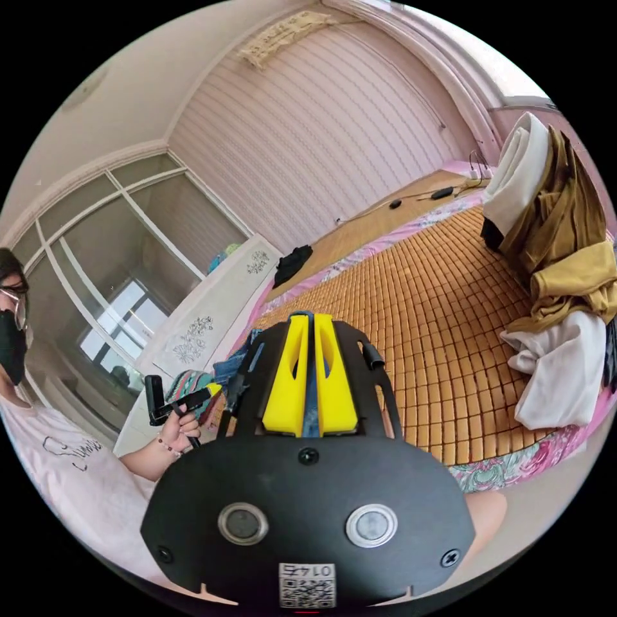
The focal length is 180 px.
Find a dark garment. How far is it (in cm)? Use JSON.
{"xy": [288, 267], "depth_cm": 179.8}
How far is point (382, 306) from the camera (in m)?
0.592
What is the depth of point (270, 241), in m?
2.124
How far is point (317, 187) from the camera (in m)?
1.574
